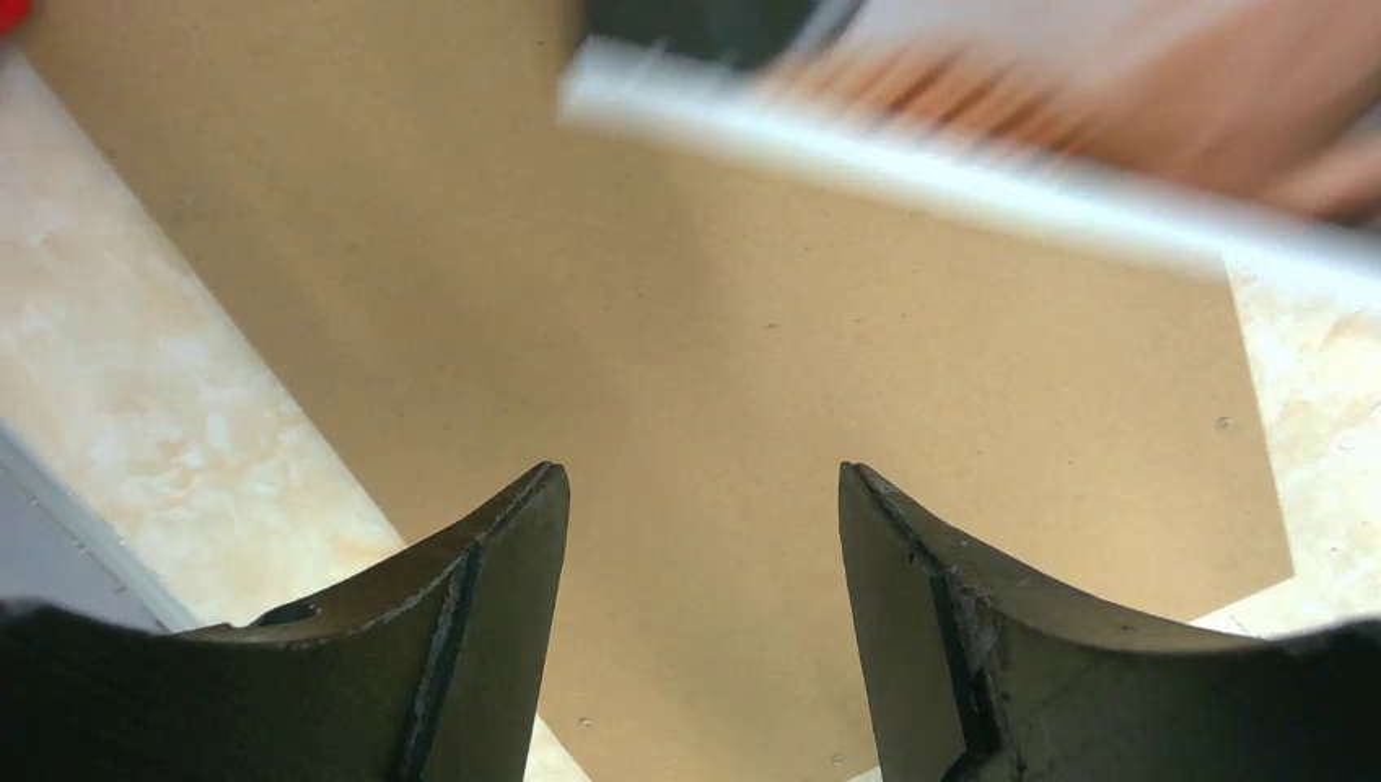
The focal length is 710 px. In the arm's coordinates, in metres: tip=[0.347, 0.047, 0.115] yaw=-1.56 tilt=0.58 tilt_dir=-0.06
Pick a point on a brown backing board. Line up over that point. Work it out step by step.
Brown backing board: at (520, 292)
Going straight down, the gripper lands at: (687, 366)
Gap right in the image ≈ -0.055 m
Gap up in the image ≈ 0.027 m
Image right, in the arm's axes = (cos(yaw), sin(yaw)) = (cos(-1.56), sin(-1.56)) = (0.011, -1.000)
Image up, in the arm's axes = (-sin(yaw), cos(yaw)) = (1.000, 0.011)
Move = gap right × image right + gap up × image up = -0.055 × (0.011, -1.000) + 0.027 × (1.000, 0.011) = (0.026, 0.055) m
Goal = tip + move = (0.347, 0.047) + (0.026, 0.055) = (0.373, 0.102) m
Distance to move = √(0.026² + 0.055²) = 0.061 m
Lined up to begin with (within 0.02 m)? 0.061 ≥ 0.02, so no
